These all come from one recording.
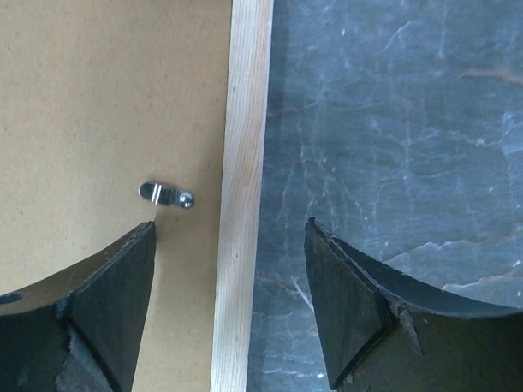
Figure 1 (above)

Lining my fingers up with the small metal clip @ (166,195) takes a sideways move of 27 millimeters left.
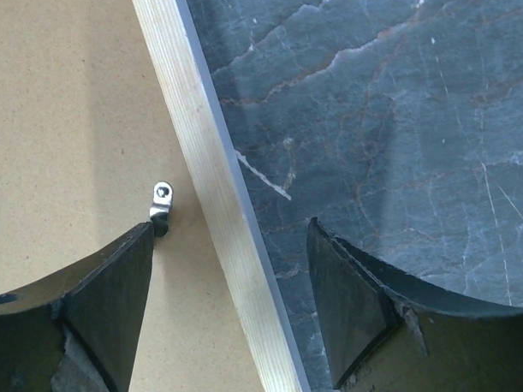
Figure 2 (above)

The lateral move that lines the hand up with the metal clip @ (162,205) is 27 millimeters left.
